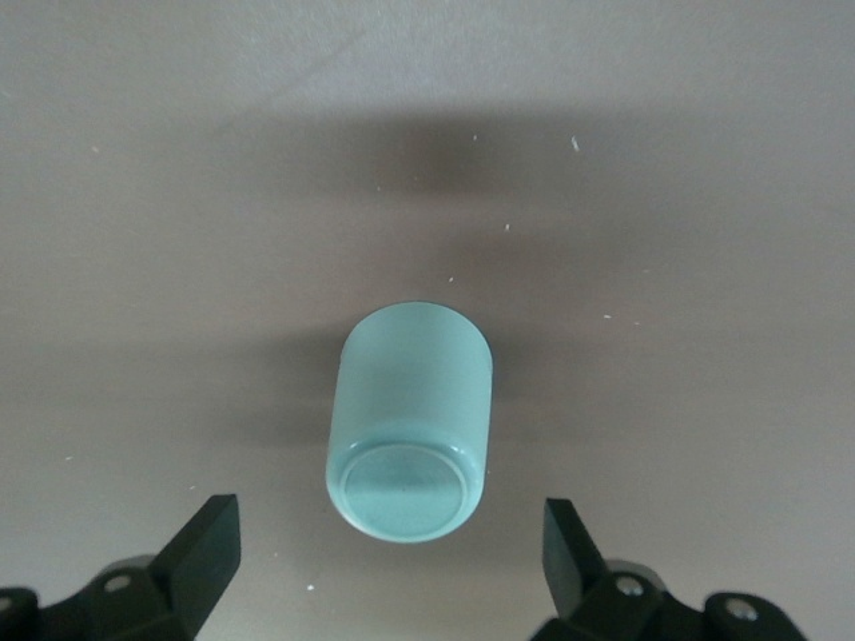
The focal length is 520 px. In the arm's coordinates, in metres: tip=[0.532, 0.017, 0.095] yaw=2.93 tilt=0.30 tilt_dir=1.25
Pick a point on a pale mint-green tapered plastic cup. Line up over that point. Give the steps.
Pale mint-green tapered plastic cup: pixel (410, 410)
Going straight down, the gripper lands at: (400, 480)
Error right in the image ≈ 0.004 m
Error up in the image ≈ 0.020 m
Image right, in the arm's axes = (cos(yaw), sin(yaw)) = (cos(2.93), sin(2.93)) = (-0.978, 0.210)
Image up, in the arm's axes = (-sin(yaw), cos(yaw)) = (-0.210, -0.978)
Move = error right · image right + error up · image up = 0.004 · (-0.978, 0.210) + 0.020 · (-0.210, -0.978) = (-0.008, -0.019) m
New position = tip + move = (0.532, 0.017) + (-0.008, -0.019) = (0.524, -0.002) m
Length of the move = √((-0.008)² + (-0.019)²) = 0.021 m
Lined up before moving (within 0.02 m)? 0.021 ≥ 0.02, so no
